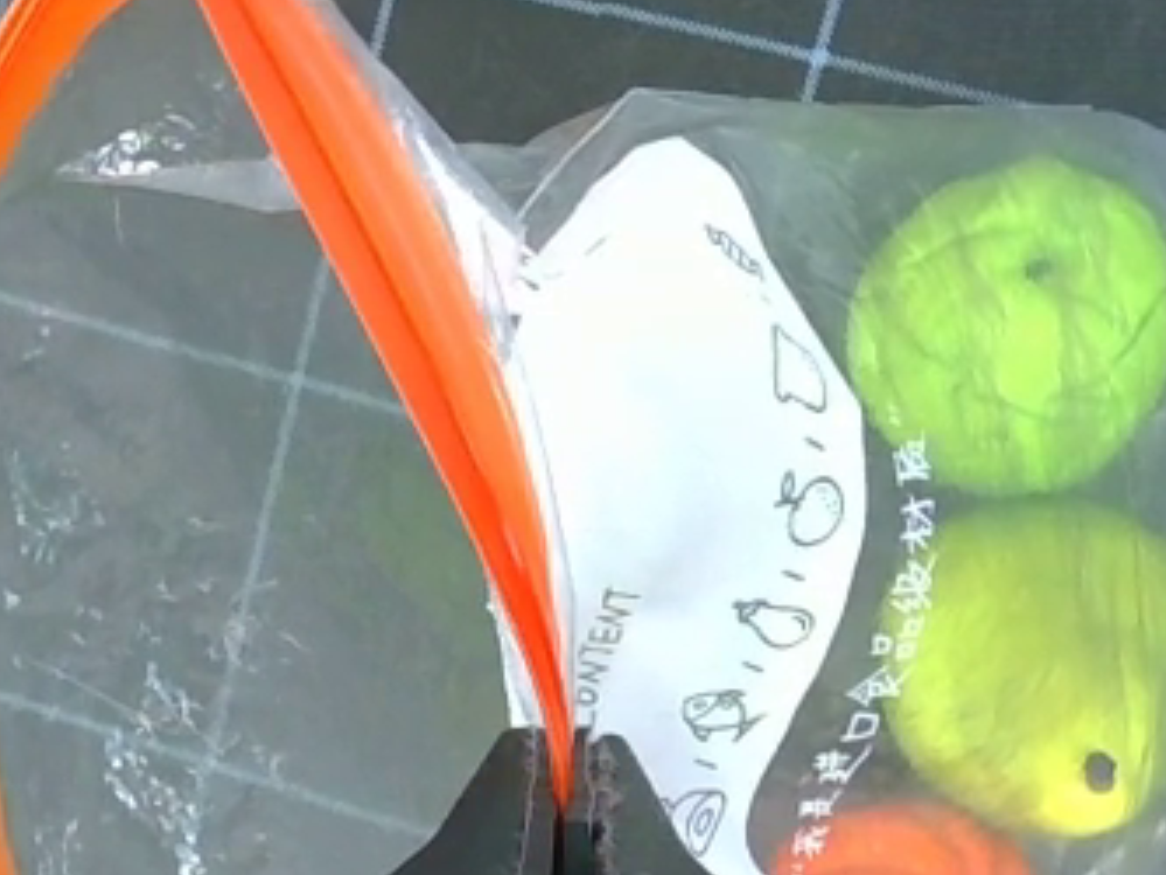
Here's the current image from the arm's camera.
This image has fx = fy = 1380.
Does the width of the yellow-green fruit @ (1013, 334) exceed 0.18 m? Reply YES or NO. NO
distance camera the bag 0.365 m
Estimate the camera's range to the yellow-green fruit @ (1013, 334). 0.316 m
